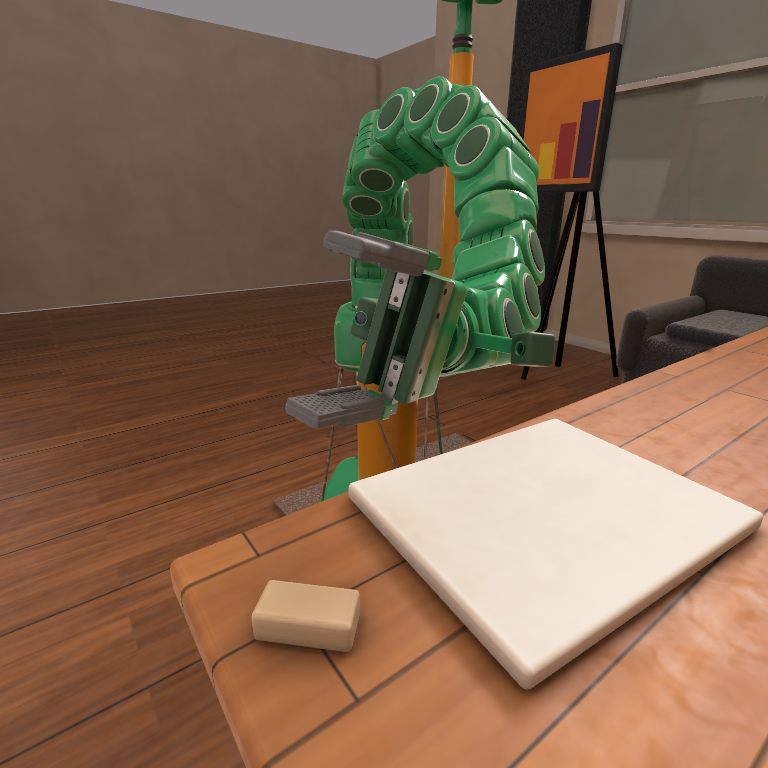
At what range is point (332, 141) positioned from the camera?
256.50 inches

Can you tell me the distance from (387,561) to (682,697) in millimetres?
249

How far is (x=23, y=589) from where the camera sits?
1.429 m

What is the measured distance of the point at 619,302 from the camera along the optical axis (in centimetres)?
358.8

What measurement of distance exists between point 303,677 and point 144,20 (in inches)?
259.19

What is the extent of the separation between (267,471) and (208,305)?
3.875 meters

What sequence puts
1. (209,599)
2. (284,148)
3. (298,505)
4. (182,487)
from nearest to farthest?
(209,599) → (298,505) → (182,487) → (284,148)

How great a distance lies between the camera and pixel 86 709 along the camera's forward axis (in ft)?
3.584

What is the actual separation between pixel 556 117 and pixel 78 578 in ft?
10.087

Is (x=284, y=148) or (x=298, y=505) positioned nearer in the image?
(x=298, y=505)

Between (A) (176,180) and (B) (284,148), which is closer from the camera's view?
(A) (176,180)

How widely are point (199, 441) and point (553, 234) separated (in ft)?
10.365

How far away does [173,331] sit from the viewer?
4297 millimetres

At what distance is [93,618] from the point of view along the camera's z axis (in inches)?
52.41

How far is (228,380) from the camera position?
10.245ft

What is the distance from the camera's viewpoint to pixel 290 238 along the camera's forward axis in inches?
258.61

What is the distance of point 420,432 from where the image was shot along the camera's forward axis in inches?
95.77

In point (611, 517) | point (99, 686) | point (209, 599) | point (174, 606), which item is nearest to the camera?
point (209, 599)

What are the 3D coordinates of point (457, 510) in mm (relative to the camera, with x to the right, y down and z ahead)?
(78, 135, 499)

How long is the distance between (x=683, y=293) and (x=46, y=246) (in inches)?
235.97

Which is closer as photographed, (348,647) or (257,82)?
(348,647)

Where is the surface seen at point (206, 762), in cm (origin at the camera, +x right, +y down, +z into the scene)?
(-37.6, 80.2, 99.1)

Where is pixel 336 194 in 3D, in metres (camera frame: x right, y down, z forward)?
(-0.689, -2.747, 6.783)
